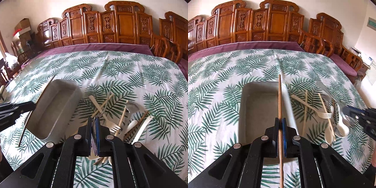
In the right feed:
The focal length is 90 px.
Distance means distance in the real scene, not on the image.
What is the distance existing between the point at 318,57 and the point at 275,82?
1.717 ft

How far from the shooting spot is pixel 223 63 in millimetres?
376

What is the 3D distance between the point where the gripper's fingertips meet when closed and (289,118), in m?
0.098

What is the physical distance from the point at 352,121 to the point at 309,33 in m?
1.065

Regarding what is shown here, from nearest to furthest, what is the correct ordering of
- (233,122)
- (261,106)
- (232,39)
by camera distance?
(233,122) → (261,106) → (232,39)

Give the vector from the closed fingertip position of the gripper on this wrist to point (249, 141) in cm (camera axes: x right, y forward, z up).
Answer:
(-7.7, 5.5, -7.3)

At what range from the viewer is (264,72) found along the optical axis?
0.362m

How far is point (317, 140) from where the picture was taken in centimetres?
21.2

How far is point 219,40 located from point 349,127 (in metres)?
1.525

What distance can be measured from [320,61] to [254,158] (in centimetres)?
65.1

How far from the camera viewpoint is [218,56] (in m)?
0.427

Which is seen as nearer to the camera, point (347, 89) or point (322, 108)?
point (322, 108)

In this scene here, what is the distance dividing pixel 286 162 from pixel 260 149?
0.518 feet

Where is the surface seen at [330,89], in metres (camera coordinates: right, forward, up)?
(0.221, 0.367, 0.021)

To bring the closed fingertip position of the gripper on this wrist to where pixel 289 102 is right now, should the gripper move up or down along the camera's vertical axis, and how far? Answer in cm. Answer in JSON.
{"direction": "up", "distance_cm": 2.1}

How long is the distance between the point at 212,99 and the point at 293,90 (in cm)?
29.5

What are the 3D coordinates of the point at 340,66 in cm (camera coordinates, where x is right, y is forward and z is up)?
(67.4, 84.1, 32.9)

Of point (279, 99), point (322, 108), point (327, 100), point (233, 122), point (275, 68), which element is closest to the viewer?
point (279, 99)

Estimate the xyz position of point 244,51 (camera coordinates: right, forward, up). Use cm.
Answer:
(-23.5, 48.4, 27.4)

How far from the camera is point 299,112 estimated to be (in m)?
0.264

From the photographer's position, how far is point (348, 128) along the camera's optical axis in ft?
0.763

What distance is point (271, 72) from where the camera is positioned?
37.0 centimetres

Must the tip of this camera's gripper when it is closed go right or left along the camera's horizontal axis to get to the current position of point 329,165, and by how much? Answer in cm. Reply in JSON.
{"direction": "right", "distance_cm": 3.6}

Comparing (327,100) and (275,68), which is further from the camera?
(275,68)

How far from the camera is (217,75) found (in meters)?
0.316

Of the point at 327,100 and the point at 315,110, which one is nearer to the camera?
the point at 315,110

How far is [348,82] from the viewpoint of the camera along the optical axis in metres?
0.465
